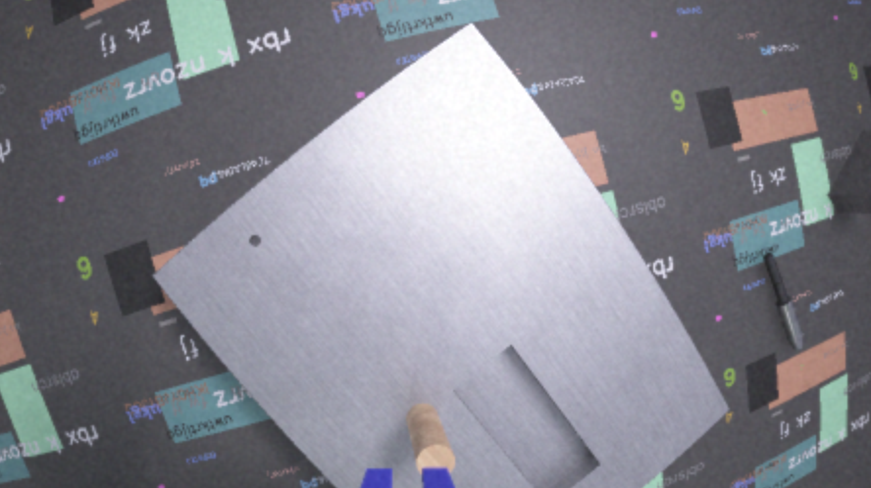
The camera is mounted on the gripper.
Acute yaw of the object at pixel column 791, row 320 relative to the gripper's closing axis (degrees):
60°
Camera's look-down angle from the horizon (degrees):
82°
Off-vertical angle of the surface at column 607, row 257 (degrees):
90°
